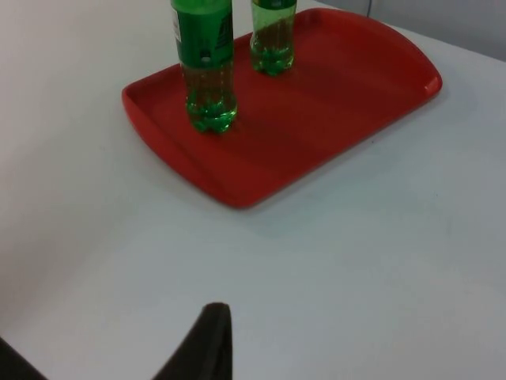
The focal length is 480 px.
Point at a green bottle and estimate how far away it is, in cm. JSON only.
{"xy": [202, 21], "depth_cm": 47.0}
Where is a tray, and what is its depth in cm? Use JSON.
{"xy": [357, 77], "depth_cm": 65.3}
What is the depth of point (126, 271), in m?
0.462
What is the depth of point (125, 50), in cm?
70.9
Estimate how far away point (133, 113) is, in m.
0.591
